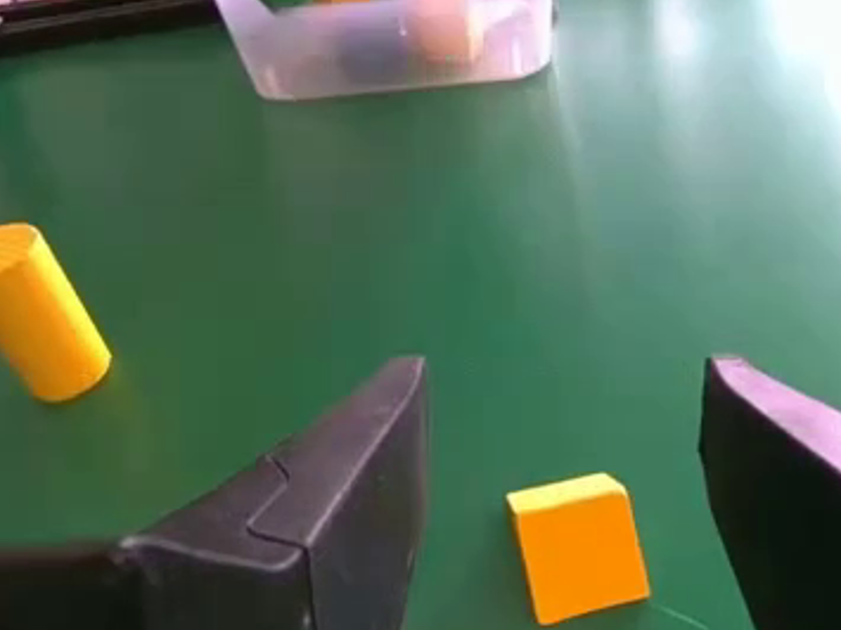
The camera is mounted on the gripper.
Question: To move the view from the smooth yellow cylinder at (5, 275) over to the yellow cube at (574, 524), should the camera pan right or left?
Answer: Right

Question: In the horizontal range covered by the smooth yellow cylinder at (5, 275) and the yellow cube at (574, 524), is the yellow cube at (574, 524) at the right or left end?
Answer: Right

Question: Cropping away the upper part of the picture bit by bit, which of the yellow cube at (574, 524) or the smooth yellow cylinder at (5, 275) is the last to remain?
Answer: The yellow cube

